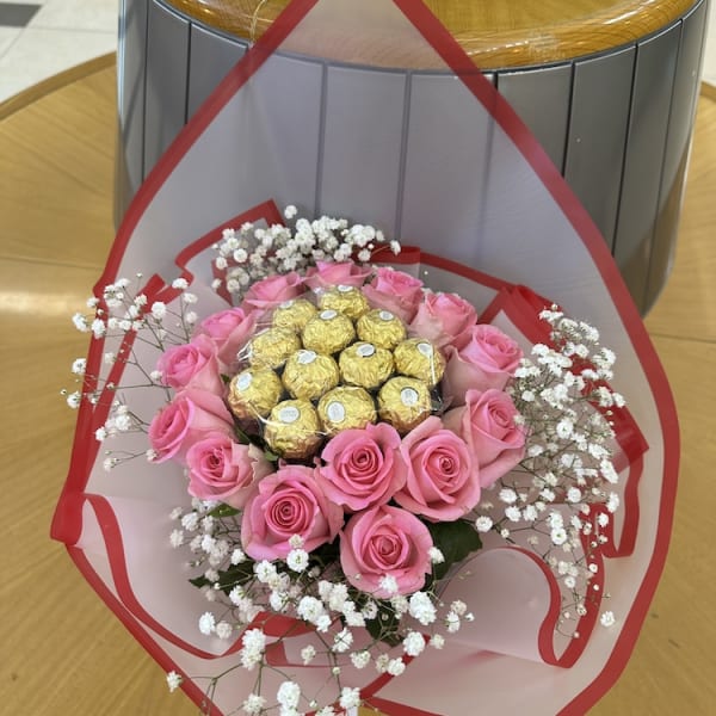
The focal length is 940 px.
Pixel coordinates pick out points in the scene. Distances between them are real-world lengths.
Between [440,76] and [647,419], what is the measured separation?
0.33 metres

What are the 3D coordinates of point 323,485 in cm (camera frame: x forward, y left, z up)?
(61, 2, -8)

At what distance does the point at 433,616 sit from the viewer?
58 cm

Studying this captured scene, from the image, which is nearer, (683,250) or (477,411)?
(477,411)

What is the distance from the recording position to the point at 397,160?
33.1 inches

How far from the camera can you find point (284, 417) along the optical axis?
64 cm

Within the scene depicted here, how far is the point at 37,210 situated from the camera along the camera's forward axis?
1.29 metres

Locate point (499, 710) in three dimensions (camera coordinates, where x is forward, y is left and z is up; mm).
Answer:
(661, -100, -248)

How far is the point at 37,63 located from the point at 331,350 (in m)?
2.64

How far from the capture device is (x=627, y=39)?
843mm

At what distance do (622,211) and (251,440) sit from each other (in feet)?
1.65

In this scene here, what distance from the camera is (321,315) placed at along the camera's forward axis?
2.35 ft

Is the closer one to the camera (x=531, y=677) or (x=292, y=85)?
(x=531, y=677)

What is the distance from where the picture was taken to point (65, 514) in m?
0.68

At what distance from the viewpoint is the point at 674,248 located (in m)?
1.22

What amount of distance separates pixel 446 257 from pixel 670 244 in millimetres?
418

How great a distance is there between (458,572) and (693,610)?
29 cm

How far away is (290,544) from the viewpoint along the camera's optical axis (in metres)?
0.59

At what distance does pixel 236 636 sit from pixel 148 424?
0.18 metres

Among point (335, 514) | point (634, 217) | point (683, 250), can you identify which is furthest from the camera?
point (683, 250)

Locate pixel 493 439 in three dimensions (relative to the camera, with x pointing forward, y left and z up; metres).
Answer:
(0.64, -0.09, -0.06)

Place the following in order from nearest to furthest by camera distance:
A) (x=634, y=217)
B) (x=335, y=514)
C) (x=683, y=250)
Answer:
(x=335, y=514)
(x=634, y=217)
(x=683, y=250)
